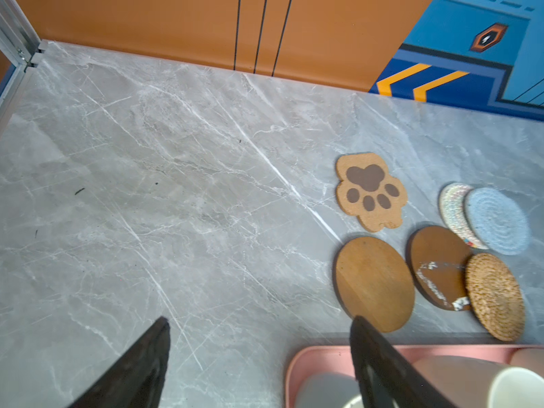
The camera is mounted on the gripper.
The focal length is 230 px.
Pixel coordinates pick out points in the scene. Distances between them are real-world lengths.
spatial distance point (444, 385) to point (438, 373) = 0.012 m
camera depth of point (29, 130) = 0.282 m
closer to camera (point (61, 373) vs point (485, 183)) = Point (61, 373)
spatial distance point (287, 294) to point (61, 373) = 0.237 m
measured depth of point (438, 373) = 0.243 m
